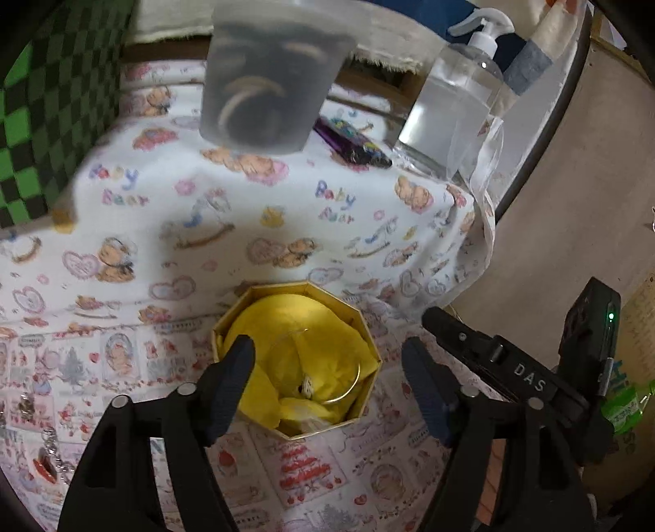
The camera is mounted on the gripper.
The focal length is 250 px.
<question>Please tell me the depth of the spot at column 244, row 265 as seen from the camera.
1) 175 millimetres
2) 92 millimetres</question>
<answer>1</answer>
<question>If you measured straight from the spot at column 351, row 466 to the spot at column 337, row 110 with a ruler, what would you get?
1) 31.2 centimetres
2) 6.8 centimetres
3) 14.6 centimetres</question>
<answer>1</answer>
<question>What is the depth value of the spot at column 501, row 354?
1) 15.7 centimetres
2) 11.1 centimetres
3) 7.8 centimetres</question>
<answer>2</answer>
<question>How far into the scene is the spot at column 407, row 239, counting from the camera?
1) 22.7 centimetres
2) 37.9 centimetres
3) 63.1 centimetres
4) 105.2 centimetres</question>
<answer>1</answer>
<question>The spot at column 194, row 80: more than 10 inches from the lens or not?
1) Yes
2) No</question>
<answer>2</answer>
